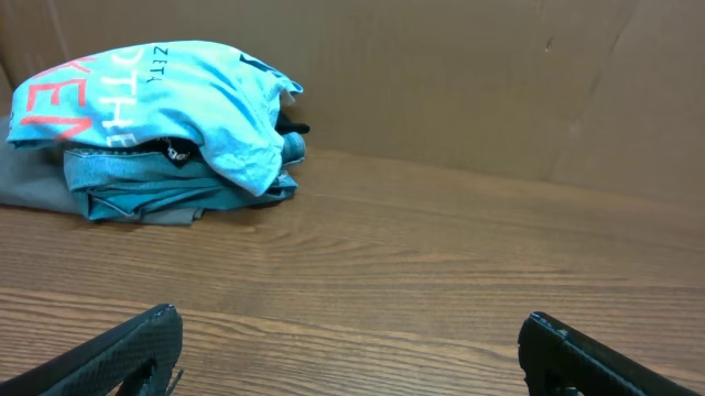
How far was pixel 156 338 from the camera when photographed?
0.084m

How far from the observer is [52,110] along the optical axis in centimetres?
31.9

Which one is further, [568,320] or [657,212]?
[657,212]

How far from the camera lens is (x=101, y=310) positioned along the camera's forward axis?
0.276 m

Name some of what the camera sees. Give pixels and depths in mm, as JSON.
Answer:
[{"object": "brown cardboard wall", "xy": [463, 78], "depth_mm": 547}]

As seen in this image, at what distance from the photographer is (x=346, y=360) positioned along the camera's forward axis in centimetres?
27.4

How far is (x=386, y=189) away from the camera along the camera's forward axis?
519 mm

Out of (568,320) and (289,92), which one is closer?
(568,320)

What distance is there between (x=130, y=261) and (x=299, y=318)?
165 mm

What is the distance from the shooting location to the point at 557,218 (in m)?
0.525

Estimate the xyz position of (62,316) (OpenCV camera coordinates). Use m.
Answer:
(-0.221, 0.089, 0.267)

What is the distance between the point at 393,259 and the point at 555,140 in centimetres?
39.9

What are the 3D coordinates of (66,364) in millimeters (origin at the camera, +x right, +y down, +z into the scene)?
(-50, 29, 61)

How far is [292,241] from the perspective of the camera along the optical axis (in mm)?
384

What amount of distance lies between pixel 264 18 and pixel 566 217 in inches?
20.82

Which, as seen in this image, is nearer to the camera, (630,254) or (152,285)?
(152,285)

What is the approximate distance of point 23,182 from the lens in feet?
1.164
